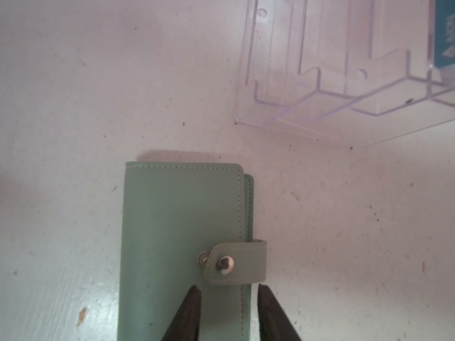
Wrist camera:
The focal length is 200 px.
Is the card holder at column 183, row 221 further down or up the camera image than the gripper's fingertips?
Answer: Up.
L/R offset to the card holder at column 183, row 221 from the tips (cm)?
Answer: 2.3 cm to the left.
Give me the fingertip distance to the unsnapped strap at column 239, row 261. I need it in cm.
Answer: 2.4 cm.
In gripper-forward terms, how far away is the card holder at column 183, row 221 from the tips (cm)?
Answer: 3.2 cm.
